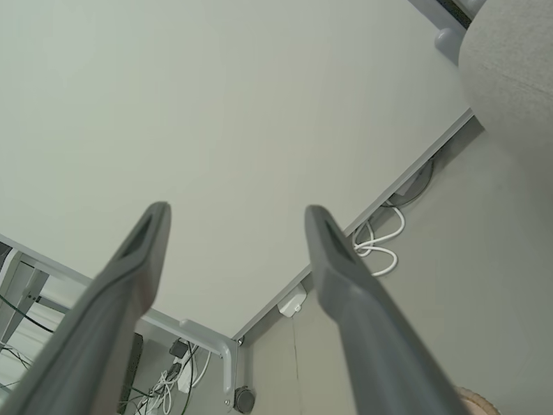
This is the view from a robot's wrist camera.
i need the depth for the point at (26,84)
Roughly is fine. 62 cm
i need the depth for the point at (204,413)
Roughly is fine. 112 cm
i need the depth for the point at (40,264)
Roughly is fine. 106 cm
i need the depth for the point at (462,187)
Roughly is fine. 75 cm
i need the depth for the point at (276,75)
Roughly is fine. 66 cm
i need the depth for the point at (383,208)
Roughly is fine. 92 cm
